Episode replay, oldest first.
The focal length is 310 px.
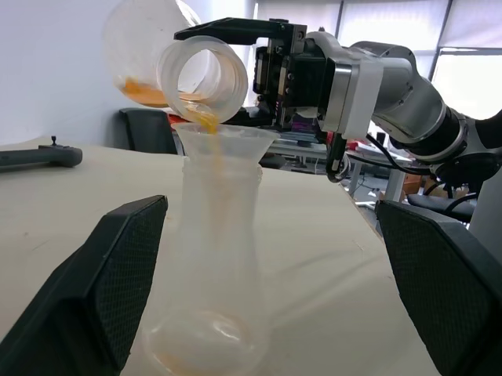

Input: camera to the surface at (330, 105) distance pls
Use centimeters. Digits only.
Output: 21.0
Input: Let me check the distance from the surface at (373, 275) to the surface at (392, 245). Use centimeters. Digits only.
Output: 24.8
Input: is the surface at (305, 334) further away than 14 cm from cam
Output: Yes
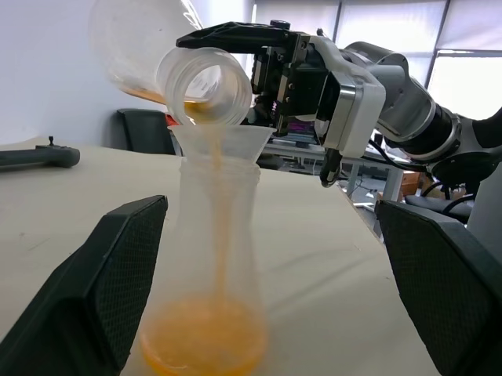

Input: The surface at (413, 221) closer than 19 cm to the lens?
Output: Yes
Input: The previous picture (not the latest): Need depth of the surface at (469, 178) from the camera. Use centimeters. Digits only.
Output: 33.2
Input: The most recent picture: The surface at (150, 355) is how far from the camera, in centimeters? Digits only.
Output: 18.1
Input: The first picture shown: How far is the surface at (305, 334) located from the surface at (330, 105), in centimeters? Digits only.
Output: 16.1
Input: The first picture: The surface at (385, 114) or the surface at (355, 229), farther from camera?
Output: surface at (355, 229)
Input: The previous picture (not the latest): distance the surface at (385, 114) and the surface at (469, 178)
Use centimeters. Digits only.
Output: 14.2
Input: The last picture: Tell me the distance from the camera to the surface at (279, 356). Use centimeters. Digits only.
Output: 19.5
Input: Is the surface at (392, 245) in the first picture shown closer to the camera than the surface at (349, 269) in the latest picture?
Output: Yes
